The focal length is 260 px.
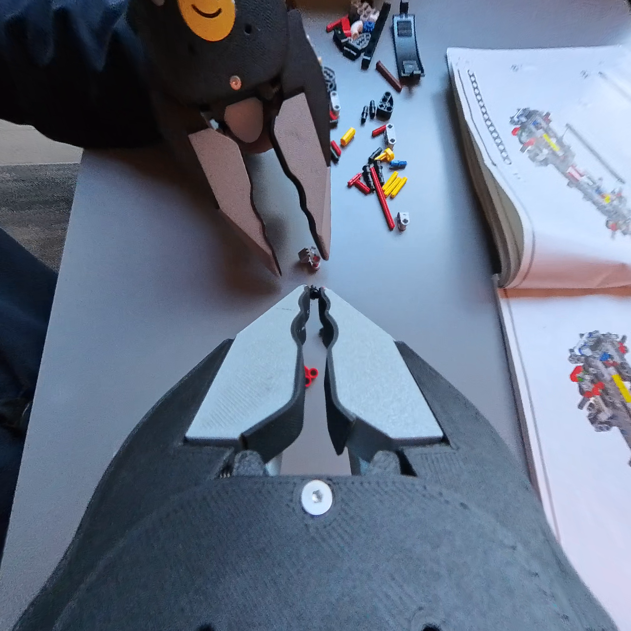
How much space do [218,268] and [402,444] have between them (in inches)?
8.05

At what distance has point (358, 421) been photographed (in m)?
0.068

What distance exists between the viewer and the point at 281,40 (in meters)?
0.139

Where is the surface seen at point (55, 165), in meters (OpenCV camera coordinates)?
(-1.034, -0.596, 1.054)

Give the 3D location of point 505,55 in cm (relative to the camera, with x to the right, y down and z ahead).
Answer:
(20.0, -27.4, 27.9)

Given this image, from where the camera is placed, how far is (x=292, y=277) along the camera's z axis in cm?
22.4

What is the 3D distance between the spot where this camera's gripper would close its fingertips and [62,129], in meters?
0.293

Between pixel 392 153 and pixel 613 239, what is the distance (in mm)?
185

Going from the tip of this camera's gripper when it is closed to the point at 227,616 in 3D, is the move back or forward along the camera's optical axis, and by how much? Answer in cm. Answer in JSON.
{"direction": "back", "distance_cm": 11.6}

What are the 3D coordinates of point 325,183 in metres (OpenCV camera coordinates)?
(0.006, -0.087, 0.175)

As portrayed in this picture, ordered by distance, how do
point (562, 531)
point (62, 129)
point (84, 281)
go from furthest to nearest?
point (62, 129), point (84, 281), point (562, 531)

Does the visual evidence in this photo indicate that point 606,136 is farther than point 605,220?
Yes

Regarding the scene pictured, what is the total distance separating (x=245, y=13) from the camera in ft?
0.432

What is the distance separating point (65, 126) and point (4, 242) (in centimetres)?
11.7

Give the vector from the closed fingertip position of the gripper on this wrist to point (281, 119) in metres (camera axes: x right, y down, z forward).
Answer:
(-0.020, -0.102, 0.003)

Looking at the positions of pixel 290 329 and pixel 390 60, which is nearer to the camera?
pixel 290 329

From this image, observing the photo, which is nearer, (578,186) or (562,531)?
(562,531)

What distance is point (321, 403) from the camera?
7.89 inches

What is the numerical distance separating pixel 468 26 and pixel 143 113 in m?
0.353

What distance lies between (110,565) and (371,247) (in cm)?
22.7

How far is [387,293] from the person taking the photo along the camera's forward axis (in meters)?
0.221

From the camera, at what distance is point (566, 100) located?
0.259 m

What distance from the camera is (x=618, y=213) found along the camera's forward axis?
21.6 centimetres

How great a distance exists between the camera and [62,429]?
194 millimetres

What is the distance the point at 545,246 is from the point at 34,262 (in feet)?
1.349

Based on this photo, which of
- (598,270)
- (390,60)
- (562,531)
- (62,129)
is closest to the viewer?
(562,531)

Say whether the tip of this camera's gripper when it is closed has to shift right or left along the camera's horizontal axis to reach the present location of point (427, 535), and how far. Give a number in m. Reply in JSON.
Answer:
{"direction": "right", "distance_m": 0.020}
